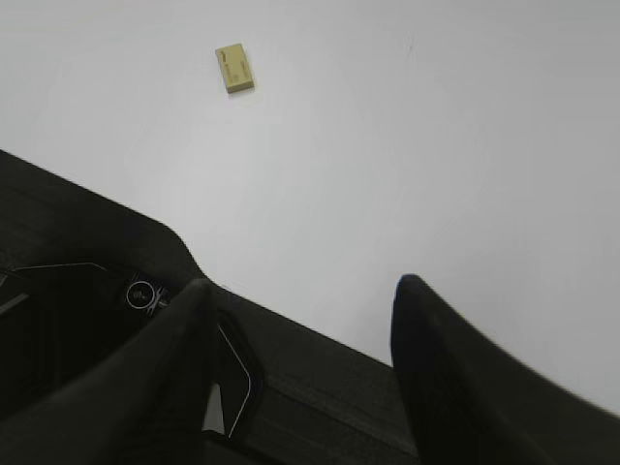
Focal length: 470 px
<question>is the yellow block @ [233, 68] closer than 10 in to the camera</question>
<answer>no</answer>
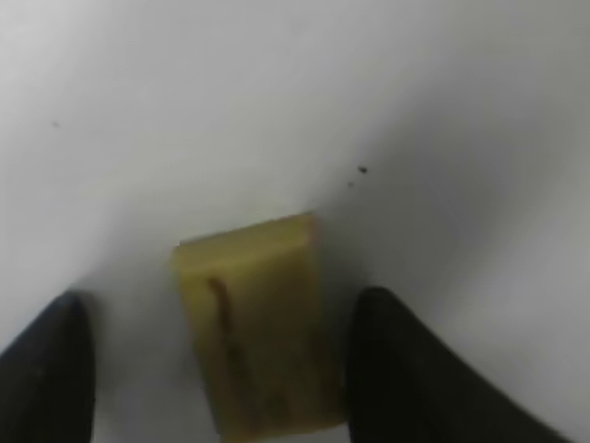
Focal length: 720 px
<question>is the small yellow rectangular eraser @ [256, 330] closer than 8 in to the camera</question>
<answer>yes</answer>
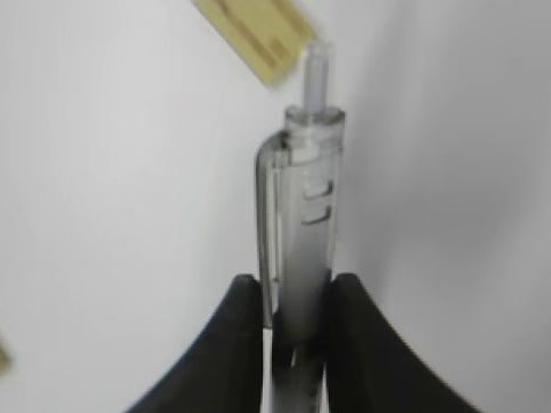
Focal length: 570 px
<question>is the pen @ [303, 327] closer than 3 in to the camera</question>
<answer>no</answer>
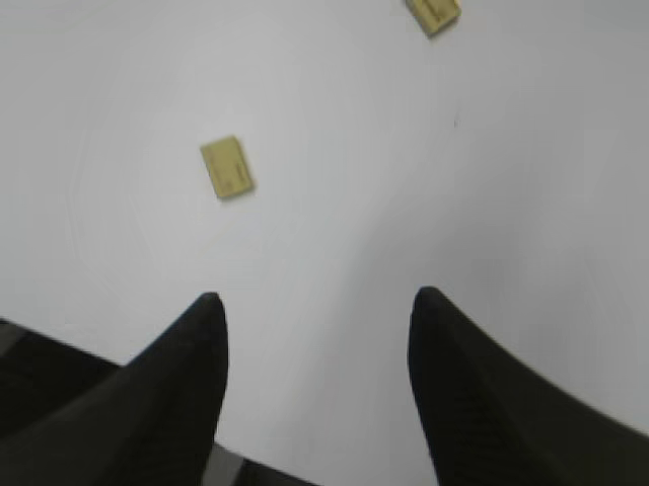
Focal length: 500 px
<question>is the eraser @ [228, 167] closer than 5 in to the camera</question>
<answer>no</answer>
